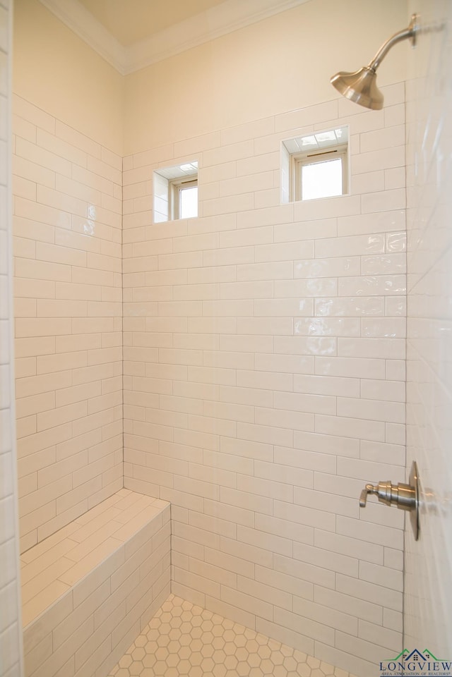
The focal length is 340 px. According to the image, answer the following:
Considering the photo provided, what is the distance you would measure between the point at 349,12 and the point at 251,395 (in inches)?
70.1

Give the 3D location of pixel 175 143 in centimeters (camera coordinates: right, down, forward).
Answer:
(-28, -109, 189)

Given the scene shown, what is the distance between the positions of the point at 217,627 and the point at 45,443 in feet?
4.22

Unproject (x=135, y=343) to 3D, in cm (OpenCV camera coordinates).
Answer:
(-55, 3, 205)

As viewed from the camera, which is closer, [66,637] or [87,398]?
[66,637]

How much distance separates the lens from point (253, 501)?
1722 millimetres

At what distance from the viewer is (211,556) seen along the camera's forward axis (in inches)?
72.5

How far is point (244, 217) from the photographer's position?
1.71 metres

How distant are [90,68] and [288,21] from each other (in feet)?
3.50

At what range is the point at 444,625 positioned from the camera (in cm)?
35

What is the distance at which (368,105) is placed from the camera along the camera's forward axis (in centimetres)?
100

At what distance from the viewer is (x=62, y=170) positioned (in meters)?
1.71

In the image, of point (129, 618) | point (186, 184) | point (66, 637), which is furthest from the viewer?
point (186, 184)

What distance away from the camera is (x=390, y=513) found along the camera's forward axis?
1428 millimetres

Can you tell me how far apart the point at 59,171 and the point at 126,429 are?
4.85 feet

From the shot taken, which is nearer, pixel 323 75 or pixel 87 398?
pixel 323 75

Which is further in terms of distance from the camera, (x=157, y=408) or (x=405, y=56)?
(x=157, y=408)

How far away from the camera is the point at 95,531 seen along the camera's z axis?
1.71 m

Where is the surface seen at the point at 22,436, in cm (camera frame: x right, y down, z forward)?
(-92, 44, 153)

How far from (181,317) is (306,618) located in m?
1.60

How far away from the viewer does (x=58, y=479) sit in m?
1.70

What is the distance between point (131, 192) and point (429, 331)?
1964 millimetres

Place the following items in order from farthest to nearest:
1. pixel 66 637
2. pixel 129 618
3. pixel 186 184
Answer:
pixel 186 184 → pixel 129 618 → pixel 66 637
